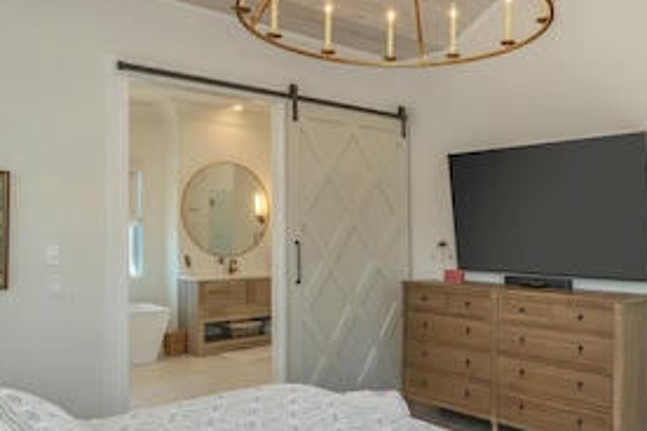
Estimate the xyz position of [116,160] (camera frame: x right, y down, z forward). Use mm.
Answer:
(-1181, -310, 4067)

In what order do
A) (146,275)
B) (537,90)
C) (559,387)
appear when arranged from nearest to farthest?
(559,387) < (537,90) < (146,275)

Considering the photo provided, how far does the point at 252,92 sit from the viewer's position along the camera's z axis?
15.0 feet

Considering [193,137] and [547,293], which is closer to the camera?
[547,293]

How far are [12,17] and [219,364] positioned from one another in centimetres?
403

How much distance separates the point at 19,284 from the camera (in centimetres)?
376

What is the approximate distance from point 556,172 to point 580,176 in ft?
0.56

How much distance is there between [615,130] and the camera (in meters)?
3.86

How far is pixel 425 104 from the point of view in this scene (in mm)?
5189

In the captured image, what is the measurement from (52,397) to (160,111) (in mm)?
4571

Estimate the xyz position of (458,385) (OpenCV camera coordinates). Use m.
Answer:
(0.95, 1.17, 4.30)

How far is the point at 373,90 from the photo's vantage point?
5206 millimetres

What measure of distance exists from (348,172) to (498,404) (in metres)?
2.05

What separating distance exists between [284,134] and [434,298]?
1.58m

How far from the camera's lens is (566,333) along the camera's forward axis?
3621 millimetres

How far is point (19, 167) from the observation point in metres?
3.78

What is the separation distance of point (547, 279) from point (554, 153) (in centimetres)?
83

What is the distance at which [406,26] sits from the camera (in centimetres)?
476

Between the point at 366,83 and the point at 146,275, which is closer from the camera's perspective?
the point at 366,83

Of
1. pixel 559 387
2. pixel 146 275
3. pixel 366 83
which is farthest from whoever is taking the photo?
pixel 146 275

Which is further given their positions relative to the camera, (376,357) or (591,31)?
(376,357)

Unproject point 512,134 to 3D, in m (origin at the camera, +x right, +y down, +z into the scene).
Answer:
(1.37, -0.57, 4.51)

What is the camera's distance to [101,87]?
405 centimetres
